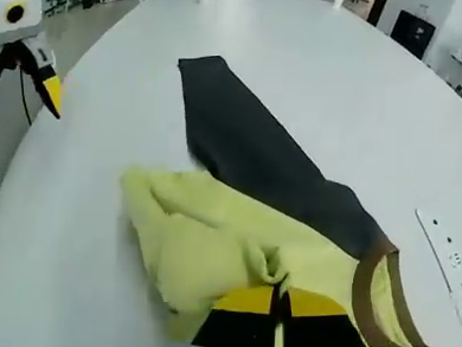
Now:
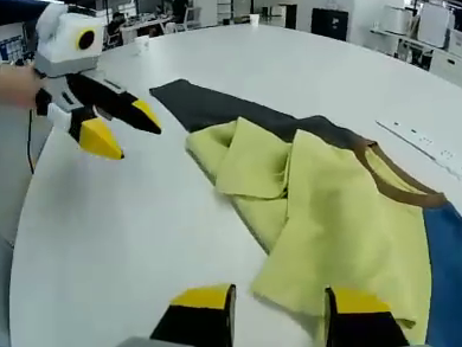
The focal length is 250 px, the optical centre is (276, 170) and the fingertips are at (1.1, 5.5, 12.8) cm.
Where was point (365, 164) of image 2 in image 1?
[363, 286]
